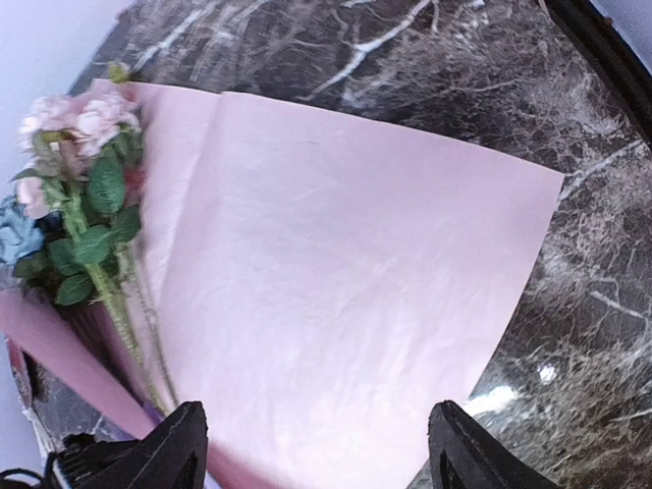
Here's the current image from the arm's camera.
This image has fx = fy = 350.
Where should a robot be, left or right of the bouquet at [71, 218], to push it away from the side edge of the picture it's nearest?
Left.
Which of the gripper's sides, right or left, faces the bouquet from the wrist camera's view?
Left.
